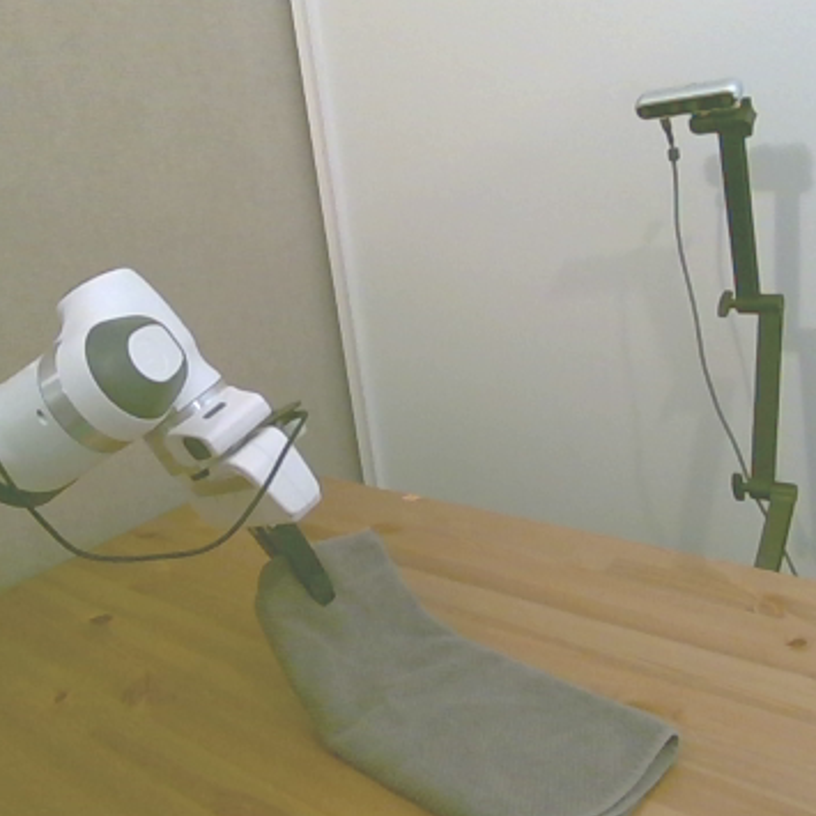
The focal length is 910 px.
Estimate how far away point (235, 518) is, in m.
0.82
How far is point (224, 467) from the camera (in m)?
0.74
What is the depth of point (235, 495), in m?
0.79
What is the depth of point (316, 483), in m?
0.74
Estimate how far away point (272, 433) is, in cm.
74.2
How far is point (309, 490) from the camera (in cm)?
73.8
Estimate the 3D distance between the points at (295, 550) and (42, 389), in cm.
26.5
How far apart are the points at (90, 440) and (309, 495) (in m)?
0.17
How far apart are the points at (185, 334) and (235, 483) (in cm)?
13.5
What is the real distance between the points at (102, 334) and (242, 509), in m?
0.21
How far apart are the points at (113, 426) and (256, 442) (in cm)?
11.5
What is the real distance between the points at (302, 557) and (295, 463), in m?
0.12
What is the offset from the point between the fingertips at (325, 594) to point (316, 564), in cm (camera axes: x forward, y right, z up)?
-1.4, -0.7, 3.0
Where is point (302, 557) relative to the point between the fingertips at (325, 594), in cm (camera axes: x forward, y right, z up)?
-2.2, -1.9, 3.8
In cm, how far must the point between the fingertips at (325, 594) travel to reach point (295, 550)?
5.8
